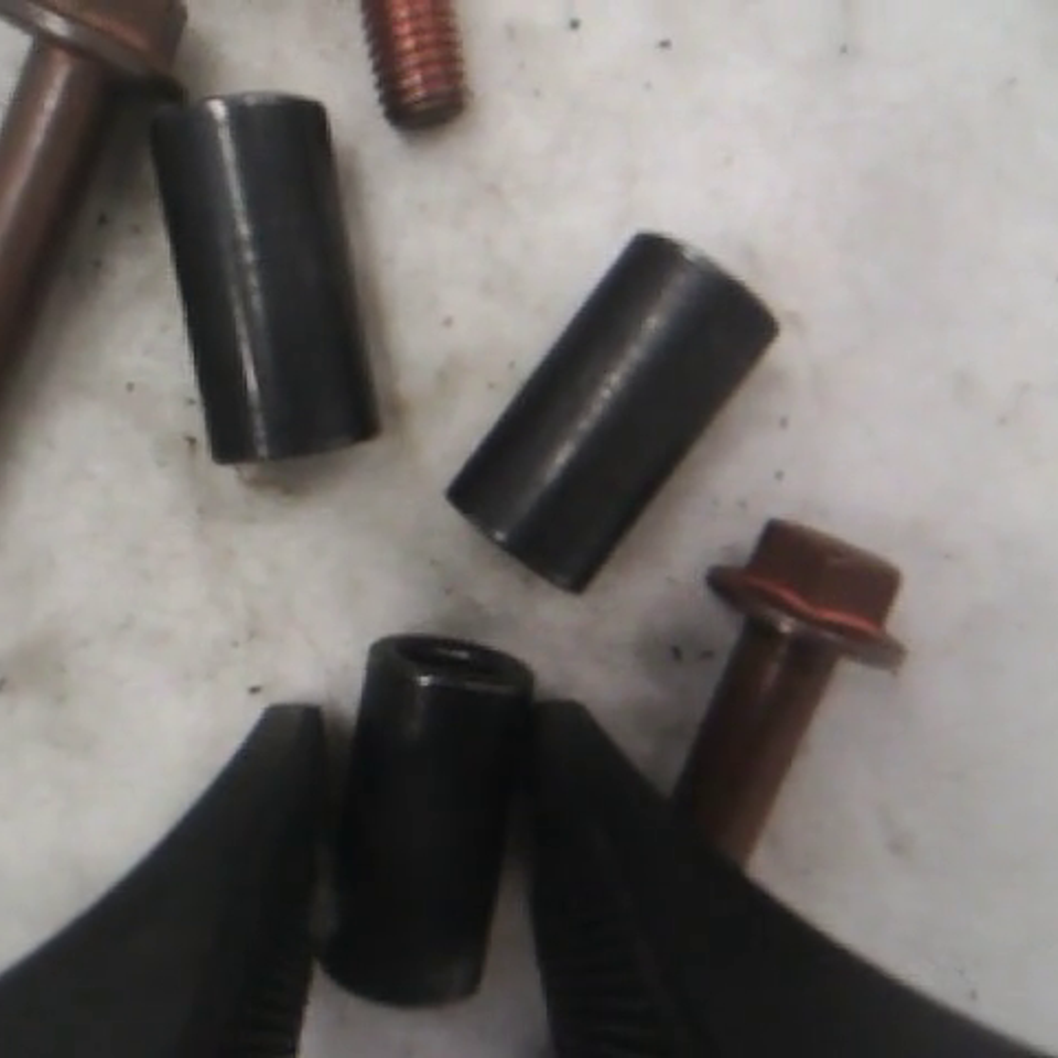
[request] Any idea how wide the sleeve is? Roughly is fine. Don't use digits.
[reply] Two centimetres
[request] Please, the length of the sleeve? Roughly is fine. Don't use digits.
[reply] Four centimetres
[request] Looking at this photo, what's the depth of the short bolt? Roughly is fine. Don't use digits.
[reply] Eleven centimetres
